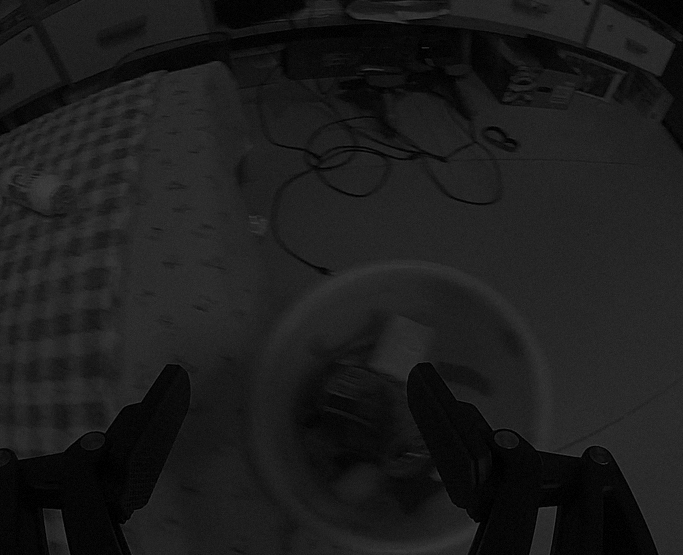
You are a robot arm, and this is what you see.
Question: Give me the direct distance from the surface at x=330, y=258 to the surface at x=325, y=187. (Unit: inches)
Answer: 6.0

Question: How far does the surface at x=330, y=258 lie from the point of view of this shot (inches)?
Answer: 23.2

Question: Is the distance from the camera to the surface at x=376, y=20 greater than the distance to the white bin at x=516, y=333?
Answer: yep

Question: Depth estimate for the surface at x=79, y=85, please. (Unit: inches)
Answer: 23.4

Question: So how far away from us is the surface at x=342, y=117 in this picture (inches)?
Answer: 29.5

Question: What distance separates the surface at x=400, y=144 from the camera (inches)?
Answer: 28.2

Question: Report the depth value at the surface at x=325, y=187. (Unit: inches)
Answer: 25.8

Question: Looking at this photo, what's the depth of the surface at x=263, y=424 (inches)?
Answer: 7.5

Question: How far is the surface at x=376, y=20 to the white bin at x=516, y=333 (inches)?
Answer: 28.2

